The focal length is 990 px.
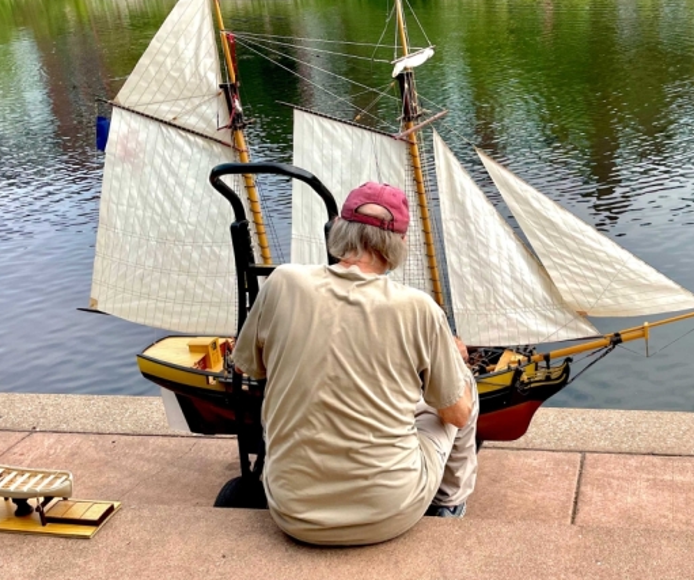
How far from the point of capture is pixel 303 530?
391 cm

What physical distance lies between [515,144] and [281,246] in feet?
19.4

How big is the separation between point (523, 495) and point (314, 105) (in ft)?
53.3

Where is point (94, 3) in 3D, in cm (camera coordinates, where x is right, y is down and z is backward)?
(-1101, -1249, -4285)

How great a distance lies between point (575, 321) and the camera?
8980 mm

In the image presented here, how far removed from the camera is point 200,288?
31.4 ft

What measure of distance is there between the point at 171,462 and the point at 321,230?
3663 millimetres

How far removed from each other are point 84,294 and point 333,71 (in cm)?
1323

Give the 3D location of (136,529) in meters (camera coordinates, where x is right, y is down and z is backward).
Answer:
(-0.92, 1.04, -4.33)

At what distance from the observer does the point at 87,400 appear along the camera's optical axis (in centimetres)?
704

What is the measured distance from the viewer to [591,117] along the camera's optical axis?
18.8 m

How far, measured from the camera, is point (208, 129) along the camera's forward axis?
9497mm

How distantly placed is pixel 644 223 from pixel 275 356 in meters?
10.6

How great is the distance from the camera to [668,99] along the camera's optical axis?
19806mm

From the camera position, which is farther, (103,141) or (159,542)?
(103,141)

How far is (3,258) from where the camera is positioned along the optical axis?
14.2 meters

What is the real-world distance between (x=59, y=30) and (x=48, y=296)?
2460 centimetres

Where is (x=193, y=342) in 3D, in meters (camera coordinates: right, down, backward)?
(-1.31, 0.45, -8.46)

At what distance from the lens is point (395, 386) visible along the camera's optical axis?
3.68 m

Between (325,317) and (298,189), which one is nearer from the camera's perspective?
(325,317)

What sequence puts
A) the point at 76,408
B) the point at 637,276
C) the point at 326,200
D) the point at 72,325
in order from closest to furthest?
1. the point at 326,200
2. the point at 76,408
3. the point at 637,276
4. the point at 72,325

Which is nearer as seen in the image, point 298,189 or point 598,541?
point 598,541

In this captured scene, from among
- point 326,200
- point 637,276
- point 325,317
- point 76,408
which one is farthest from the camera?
point 637,276
